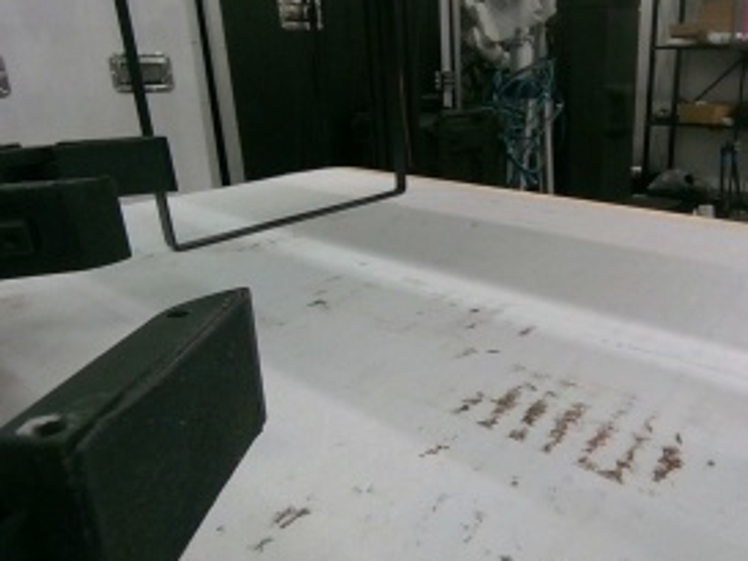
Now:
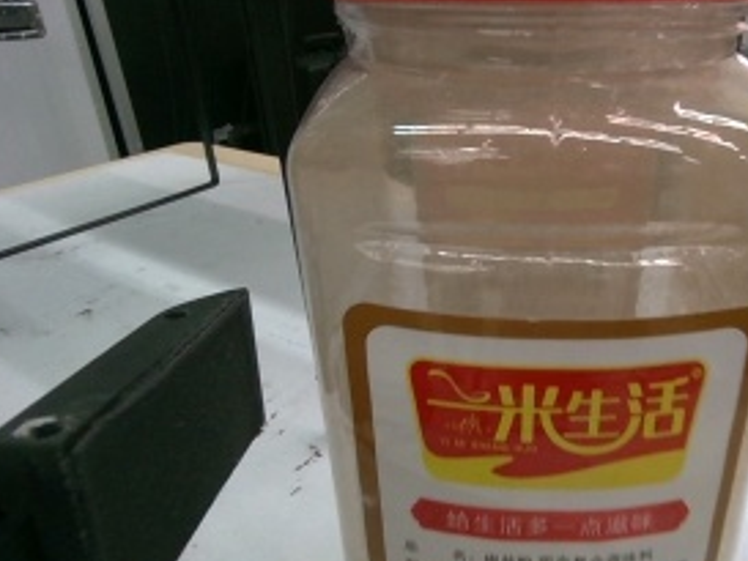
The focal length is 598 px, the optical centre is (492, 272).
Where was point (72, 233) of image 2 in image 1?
[265, 228]
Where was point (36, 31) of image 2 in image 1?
[166, 86]
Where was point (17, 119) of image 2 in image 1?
hidden
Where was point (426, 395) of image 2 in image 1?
out of view
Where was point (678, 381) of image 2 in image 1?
out of view
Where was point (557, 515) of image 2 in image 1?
out of view
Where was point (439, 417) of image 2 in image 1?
out of view
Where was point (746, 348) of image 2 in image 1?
out of view
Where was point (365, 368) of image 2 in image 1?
out of view
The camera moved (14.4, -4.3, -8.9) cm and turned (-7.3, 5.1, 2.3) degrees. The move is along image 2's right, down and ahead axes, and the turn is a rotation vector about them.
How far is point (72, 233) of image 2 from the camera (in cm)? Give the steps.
Same point in image 1: (265, 228)
Lens distortion: small
Corrected for the turn = (265, 228) rotated by (7.3, -5.1, -2.3) degrees = (194, 158)
Disparity in x = 194 - 72 = 122 px
Pixels from centre = 194 - 492 = -298 px
Depth = (focal length * move right - pixels from centre * move ahead) / disparity = (598 * 14.4 - (-298) * (-8.9)) / 122 = (8611.2 - 2652.2) / 122 = 5959 / 122 = 48.8 cm
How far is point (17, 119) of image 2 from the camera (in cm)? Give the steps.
Same point in image 1: hidden, so can't triangulate
Estimated depth ≈ 162.7 cm
